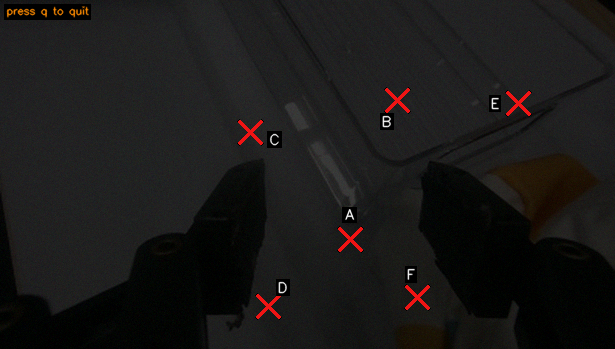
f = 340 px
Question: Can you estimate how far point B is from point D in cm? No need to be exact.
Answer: 17 cm

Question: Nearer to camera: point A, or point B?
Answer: point A

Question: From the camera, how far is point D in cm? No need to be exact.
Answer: 18 cm

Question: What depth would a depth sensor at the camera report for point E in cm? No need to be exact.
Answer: 27 cm

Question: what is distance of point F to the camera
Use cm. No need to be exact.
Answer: 15 cm

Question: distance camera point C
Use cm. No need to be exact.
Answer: 23 cm

